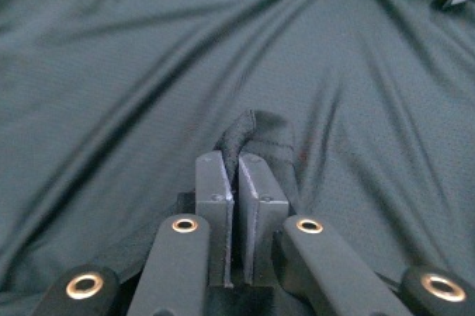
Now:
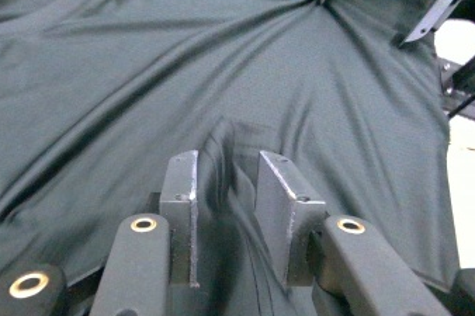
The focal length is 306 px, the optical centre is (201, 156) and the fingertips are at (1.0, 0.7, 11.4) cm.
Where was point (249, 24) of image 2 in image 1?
[264, 3]
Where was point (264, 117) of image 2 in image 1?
[288, 113]
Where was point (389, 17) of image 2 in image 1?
out of view
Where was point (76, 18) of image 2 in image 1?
[72, 21]
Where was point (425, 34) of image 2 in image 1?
out of view
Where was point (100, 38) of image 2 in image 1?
[100, 41]
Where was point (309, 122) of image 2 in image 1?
[339, 116]
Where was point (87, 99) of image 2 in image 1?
[94, 113]
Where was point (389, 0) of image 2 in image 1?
out of view
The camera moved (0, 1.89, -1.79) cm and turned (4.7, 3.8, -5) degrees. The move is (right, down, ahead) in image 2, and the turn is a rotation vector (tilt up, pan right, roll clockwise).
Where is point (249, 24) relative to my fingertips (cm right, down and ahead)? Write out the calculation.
In image 1: (264, 3)
Lens distortion: small
With the camera's turn undone = (264, 3) rotated by (-4.7, -3.8, 5) degrees = (253, 40)
Shift in y = 40 - 24 = 16 px
Pixels from centre = 40 - 156 = -116 px
Depth = (focal length * move down - pixels from centre * move ahead) / shift = (306 * 1.89 - (-116) * (-1.79)) / 16 = (578.34 - 207.64) / 16 = 370.7 / 16 = 23.2 cm
Right of the camera = (x - centre x) * depth / focal length = (249 - 201) * 23.2 / 306 = 3.6 cm
Down from the camera = (y - centre y) * depth / focal length = (24 - 156) * 23.2 / 306 = -10.0 cm
From the fingertips = (right, down, depth) - fingertips = (3.6, -10.0, 23.2) - (1.0, 0.7, 11.4) = (2.6, -10.7, 11.8) cm
Would the fingertips close on that exact spot? no
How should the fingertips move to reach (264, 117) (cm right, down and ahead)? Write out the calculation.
In image 1: (288, 113)
Lens distortion: small
With the camera's turn undone = (288, 113) rotated by (-4.7, -3.8, 5) degrees = (268, 146)
Shift in y = 146 - 117 = 29 px
Pixels from centre = 146 - 156 = -10 px
Depth = (focal length * move down - pixels from centre * move ahead) / shift = (306 * 1.89 - (-10) * (-1.79)) / 29 = (578.34 - 17.9) / 29 = 560.44 / 29 = 19.3 cm
Right of the camera = (x - centre x) * depth / focal length = (264 - 201) * 19.3 / 306 = 4.0 cm
Down from the camera = (y - centre y) * depth / focal length = (117 - 156) * 19.3 / 306 = -2.5 cm
From the fingertips = (right, down, depth) - fingertips = (4.0, -2.5, 19.3) - (1.0, 0.7, 11.4) = (3.0, -3.2, 7.9) cm
Would the fingertips close on that exact spot? no
